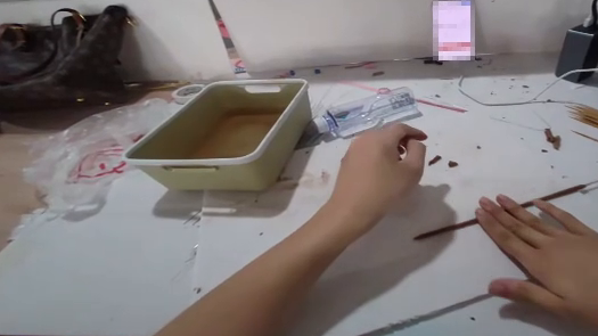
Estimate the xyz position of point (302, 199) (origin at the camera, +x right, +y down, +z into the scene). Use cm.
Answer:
(0.9, 5.2, 49.8)

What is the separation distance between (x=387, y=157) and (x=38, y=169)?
544mm

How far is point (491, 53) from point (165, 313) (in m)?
0.81

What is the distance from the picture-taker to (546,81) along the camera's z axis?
0.59 m

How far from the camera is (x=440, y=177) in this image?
468 mm

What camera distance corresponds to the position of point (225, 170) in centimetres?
48.5

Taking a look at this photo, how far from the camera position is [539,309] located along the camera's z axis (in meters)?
0.31

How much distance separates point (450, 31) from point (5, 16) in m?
1.07

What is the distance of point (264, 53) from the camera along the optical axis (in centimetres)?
80.9

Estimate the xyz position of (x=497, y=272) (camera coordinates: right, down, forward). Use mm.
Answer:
(200, 139, 364)

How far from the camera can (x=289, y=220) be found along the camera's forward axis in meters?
0.48

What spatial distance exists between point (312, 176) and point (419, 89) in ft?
1.09

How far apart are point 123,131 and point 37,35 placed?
0.55m

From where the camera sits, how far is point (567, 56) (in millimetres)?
541

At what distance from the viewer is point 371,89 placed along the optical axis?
689mm

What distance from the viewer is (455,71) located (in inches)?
27.08

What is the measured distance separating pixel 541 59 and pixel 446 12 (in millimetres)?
263

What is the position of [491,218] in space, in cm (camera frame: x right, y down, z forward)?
(21.5, 7.6, 38.8)
